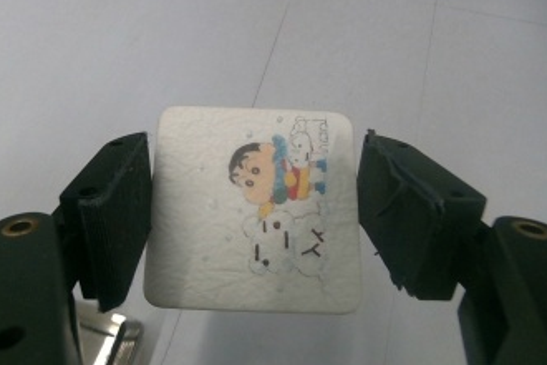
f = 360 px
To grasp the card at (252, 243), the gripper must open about 2 inches.
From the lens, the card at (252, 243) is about 3 inches away.
